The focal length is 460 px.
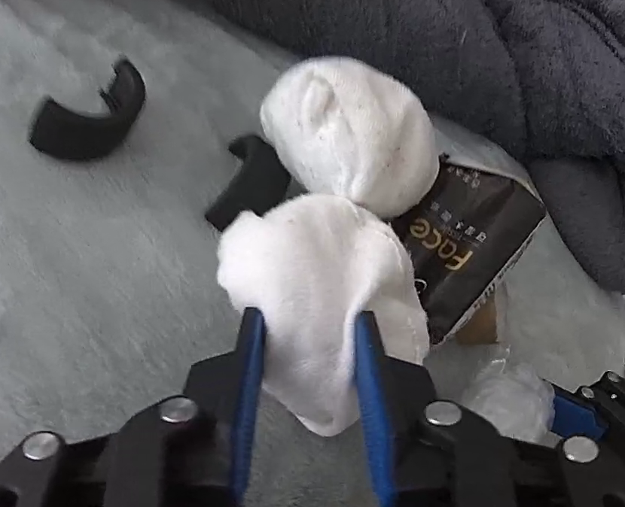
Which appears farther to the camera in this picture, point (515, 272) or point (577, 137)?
point (577, 137)

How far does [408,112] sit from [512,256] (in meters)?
0.067

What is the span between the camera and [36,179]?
0.125 m

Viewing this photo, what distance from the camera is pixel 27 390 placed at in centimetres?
9.6

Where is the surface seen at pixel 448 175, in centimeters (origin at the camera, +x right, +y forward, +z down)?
(5.6, 18.4, -3.1)

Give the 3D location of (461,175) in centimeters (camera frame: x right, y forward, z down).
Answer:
(6.1, 18.1, -3.1)

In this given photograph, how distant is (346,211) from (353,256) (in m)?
0.016

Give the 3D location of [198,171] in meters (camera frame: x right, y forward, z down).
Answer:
(-0.043, 0.170, -0.031)

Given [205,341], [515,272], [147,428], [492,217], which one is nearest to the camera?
[147,428]

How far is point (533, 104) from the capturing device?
34.9 centimetres

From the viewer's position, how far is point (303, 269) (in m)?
0.124

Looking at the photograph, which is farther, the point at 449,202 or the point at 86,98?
the point at 449,202

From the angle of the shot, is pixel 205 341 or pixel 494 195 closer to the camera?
pixel 205 341

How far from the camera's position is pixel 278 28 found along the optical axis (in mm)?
243

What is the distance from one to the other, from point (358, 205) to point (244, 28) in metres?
0.155

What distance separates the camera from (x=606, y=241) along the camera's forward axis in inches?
12.56

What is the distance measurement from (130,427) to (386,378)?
0.171 ft

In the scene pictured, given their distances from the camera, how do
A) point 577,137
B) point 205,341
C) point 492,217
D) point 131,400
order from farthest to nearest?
point 577,137, point 492,217, point 205,341, point 131,400

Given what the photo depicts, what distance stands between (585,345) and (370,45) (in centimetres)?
24.5

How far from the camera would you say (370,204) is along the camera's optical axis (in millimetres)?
151

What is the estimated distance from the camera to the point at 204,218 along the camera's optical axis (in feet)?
0.524

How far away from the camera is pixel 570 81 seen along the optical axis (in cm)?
31.7

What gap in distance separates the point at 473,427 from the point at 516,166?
344 mm
